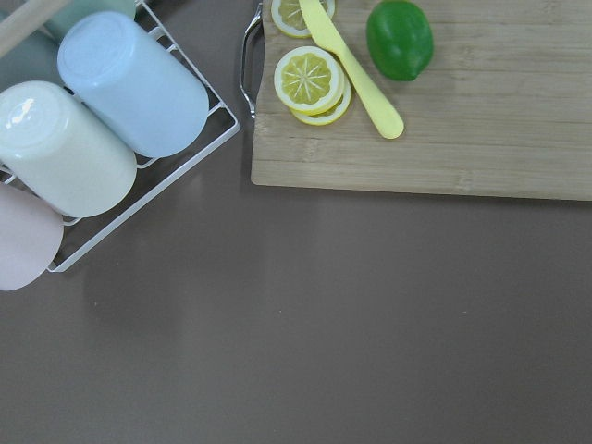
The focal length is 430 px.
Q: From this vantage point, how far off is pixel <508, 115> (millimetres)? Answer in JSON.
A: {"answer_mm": 379}
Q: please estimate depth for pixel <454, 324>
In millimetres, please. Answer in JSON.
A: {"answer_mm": 371}
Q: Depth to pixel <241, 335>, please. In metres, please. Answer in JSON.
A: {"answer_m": 0.391}
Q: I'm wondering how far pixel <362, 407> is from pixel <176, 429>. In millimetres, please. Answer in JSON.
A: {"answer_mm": 168}
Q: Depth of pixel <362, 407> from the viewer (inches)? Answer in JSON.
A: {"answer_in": 14.6}
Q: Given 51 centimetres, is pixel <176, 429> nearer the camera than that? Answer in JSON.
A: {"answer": true}
